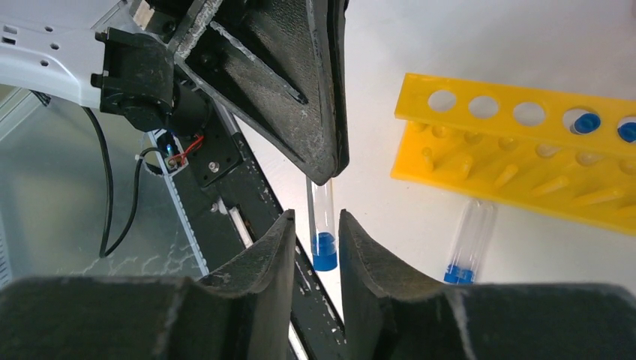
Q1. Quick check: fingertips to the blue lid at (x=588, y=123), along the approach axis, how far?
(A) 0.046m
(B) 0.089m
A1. B

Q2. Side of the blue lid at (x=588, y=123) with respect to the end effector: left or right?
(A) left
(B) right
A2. B

